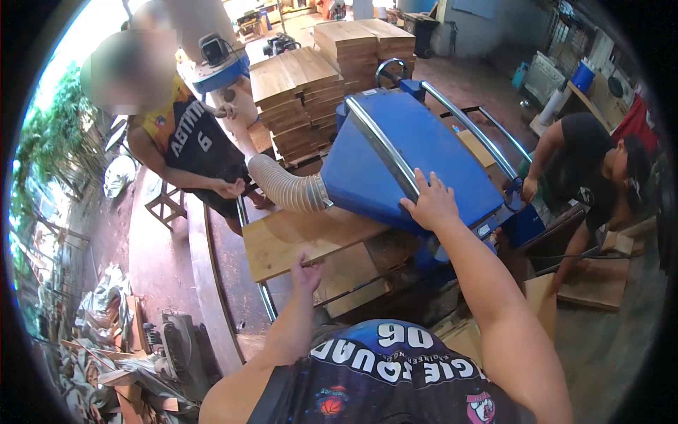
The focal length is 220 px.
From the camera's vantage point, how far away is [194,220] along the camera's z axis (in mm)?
1534

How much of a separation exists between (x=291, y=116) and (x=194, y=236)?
1.28 m

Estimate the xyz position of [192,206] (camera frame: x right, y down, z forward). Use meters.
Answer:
(-1.323, -0.126, 1.591)

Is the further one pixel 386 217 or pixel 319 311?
pixel 319 311

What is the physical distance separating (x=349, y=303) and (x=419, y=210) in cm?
83.0

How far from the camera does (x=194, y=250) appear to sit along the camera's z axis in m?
1.45

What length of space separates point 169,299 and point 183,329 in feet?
1.96

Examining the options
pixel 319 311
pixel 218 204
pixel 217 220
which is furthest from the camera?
pixel 217 220

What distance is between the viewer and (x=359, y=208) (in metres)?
0.57

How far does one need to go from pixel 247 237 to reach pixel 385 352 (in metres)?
0.60

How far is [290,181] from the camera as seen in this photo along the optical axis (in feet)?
2.03

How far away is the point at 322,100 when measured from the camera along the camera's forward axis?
0.97 m

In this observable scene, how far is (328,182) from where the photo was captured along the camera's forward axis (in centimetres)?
59.3

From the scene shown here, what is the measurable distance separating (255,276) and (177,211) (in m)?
1.62

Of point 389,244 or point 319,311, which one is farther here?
point 319,311

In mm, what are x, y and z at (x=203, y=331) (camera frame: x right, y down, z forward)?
(-1004, 809, 1186)

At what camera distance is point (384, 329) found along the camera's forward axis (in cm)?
36.9

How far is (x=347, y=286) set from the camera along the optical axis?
1220 millimetres

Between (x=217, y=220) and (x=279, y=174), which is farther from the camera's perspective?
(x=217, y=220)

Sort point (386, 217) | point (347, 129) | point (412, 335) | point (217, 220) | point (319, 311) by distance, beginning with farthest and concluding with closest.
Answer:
point (217, 220) > point (319, 311) > point (347, 129) > point (386, 217) > point (412, 335)

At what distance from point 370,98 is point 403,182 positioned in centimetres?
46.6

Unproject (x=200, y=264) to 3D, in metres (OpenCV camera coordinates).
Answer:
(-1.105, 0.345, 1.409)

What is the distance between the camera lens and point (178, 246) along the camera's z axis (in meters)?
1.54
